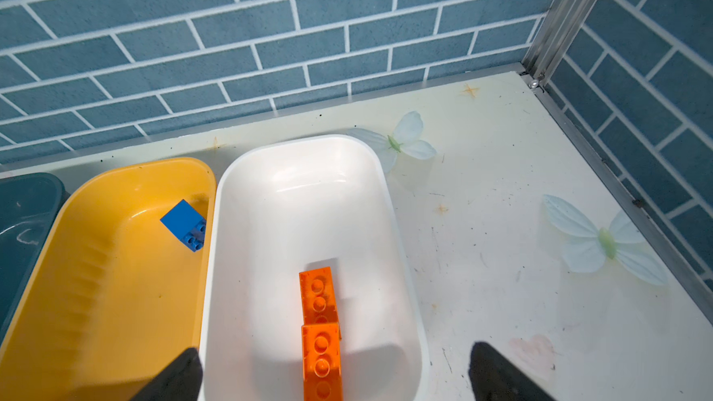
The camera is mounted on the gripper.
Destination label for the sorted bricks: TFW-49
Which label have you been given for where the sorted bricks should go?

The sorted bricks should go to the place labelled TFW-49.

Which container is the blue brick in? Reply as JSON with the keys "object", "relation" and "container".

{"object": "blue brick", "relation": "in", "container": "yellow-orange tray"}

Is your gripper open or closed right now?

Wide open

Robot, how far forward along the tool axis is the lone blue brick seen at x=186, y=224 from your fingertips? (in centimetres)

19.2

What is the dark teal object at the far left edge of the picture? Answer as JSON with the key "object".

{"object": "tray"}

